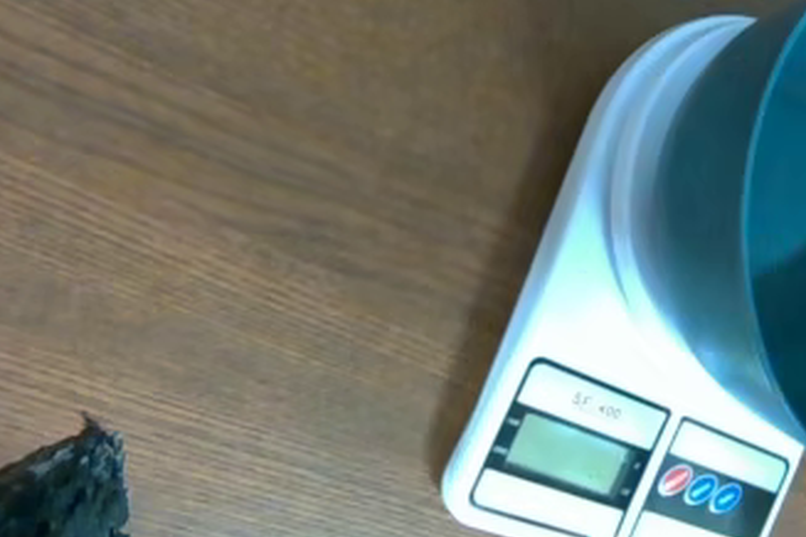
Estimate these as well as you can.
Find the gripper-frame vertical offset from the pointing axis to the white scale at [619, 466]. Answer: 5.7 in down
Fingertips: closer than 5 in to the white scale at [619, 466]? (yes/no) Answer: no
